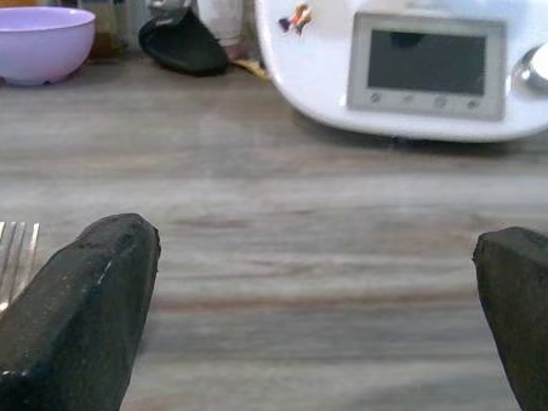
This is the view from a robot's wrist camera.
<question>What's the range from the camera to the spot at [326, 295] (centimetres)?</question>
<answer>24.0 centimetres</answer>
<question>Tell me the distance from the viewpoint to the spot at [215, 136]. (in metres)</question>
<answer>0.414 metres</answer>
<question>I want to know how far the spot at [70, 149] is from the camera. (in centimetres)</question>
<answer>38.0 centimetres</answer>
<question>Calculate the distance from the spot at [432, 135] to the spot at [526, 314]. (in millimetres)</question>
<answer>318 millimetres</answer>
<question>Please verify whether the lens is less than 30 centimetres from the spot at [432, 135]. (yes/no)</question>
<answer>No</answer>
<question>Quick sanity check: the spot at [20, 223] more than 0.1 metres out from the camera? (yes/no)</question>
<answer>Yes</answer>
